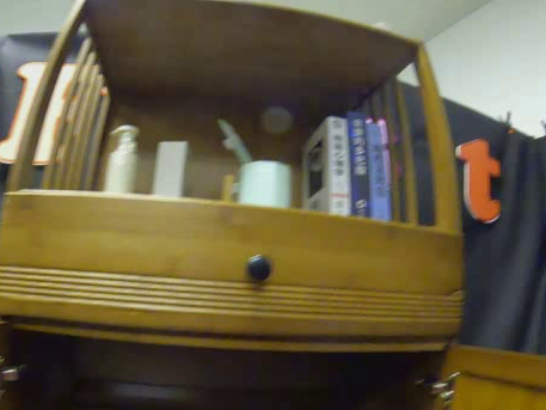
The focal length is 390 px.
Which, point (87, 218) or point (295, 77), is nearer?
point (87, 218)

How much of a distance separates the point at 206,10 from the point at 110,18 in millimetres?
86

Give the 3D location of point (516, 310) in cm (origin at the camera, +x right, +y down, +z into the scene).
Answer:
(47.9, 19.3, 60.5)

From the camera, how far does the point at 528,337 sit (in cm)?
60.4

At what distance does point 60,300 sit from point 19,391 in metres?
0.087

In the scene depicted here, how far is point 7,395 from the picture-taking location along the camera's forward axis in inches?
6.20

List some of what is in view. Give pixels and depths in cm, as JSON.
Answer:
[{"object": "shoe cabinet", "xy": [226, 279], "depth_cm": 20.5}, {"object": "books", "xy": [347, 165], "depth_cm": 34.3}]

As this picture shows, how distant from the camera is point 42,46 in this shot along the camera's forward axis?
409 mm

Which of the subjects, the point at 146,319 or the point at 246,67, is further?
the point at 246,67

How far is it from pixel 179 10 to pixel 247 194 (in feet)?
0.658

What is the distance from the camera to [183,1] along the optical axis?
28.5 cm

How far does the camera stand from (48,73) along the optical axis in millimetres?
218

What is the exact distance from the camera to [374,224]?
237mm

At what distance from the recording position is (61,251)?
0.185 m

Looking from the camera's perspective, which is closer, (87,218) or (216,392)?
(87,218)

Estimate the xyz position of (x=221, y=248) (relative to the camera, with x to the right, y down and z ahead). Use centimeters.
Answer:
(-2.8, 2.7, 20.9)

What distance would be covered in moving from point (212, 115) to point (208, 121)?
11mm

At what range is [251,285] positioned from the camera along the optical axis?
0.208 metres
